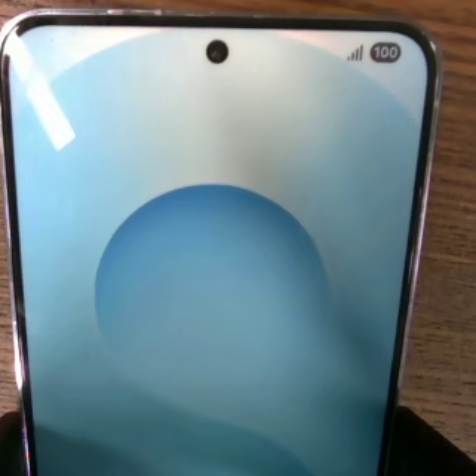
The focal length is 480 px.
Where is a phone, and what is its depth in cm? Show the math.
Pixel: (217, 138)
Opposite edges: (11, 272), (415, 272)
Span in the image = 415 − 11 = 404 px
True span ≈ 6.7 cm
Depth = focal length × true span / span in the image = 480 × 6.7 / 404 = 8.0 cm
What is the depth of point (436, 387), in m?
0.10
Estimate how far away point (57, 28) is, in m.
0.07
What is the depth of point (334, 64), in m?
0.07
